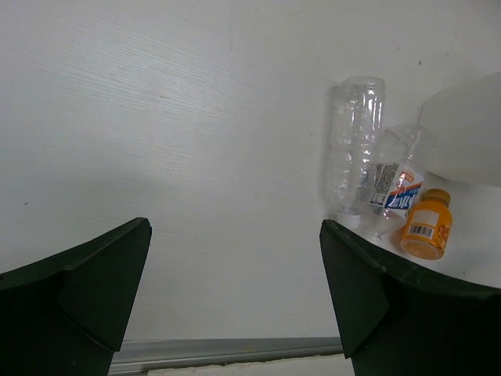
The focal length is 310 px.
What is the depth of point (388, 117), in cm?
50.4
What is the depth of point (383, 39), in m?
0.48
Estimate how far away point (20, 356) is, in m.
0.07
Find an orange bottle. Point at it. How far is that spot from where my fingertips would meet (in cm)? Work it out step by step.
Where the fingertips would meet: pixel (233, 225), depth ≈ 14.9 cm
Orange bottle: pixel (427, 230), depth ≈ 48.6 cm
Forward = object depth - fingertip depth = 48.6 - 14.9 = 33.7 cm
Right of the fingertips ≈ 29.6 cm
Down from the fingertips ≈ 4.6 cm
Total distance = √(forward² + right² + down²) = √(33.7² + 29.6² + 4.6²) = 45.1 cm
